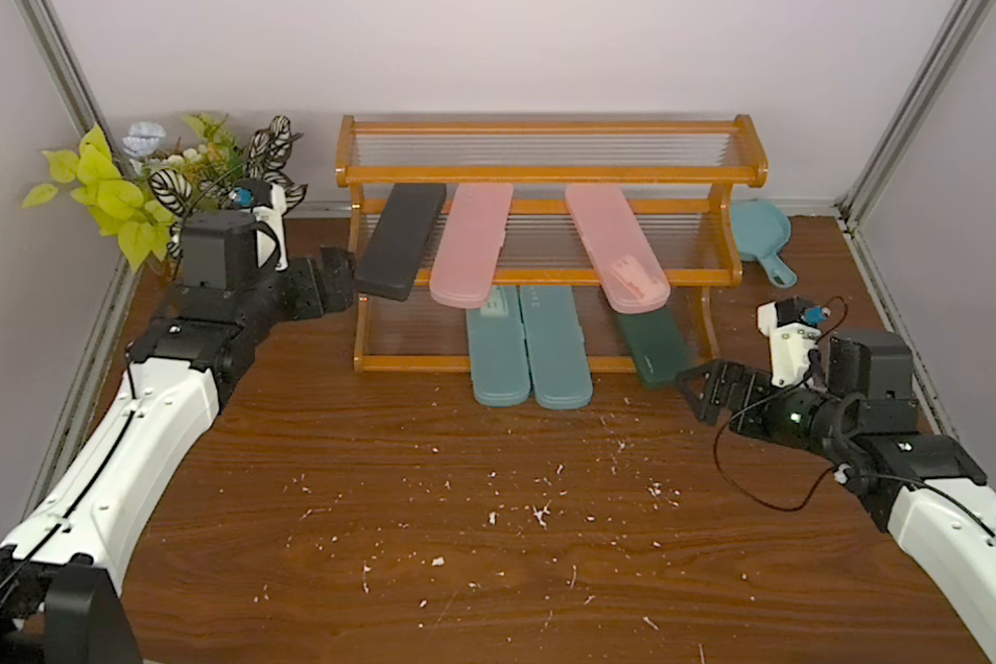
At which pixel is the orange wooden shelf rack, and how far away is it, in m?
(611, 241), 0.960 m
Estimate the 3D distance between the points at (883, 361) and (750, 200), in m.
0.686
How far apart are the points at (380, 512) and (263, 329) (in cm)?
33.0
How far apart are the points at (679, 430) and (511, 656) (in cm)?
35.3
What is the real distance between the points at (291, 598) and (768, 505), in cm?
52.2
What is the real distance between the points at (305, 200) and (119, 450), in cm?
49.8
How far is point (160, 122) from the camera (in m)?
0.969
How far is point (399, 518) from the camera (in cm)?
91.3
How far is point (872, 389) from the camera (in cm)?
62.2
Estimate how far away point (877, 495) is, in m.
0.586
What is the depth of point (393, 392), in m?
1.022
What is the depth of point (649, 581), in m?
0.860
